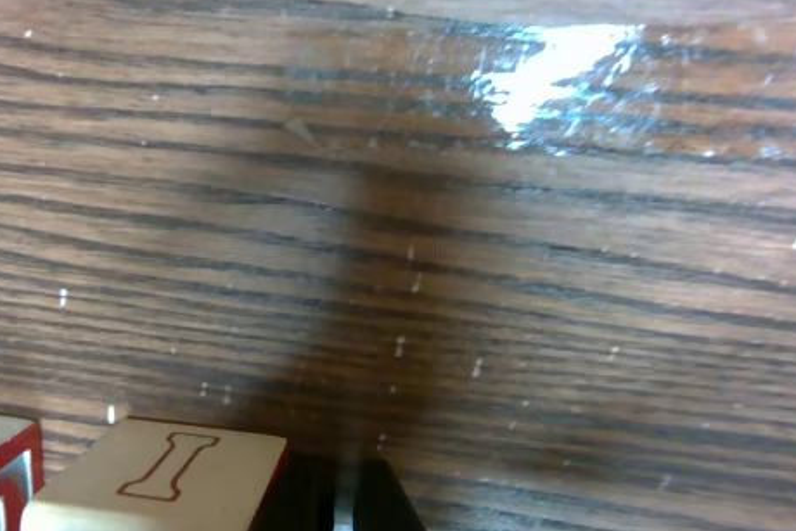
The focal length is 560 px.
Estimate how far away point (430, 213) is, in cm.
8.7
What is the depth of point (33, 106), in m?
0.09
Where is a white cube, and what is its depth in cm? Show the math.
Location: (135, 524)
Edge pixels: (26, 511), (256, 511)
Size in the image = 256 - 26 = 230 px
Physical size: about 3.0 cm
Depth = focal length * physical size / size in the image = 560 * 3.0 / 230 = 7.3 cm
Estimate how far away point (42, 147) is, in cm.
9.4
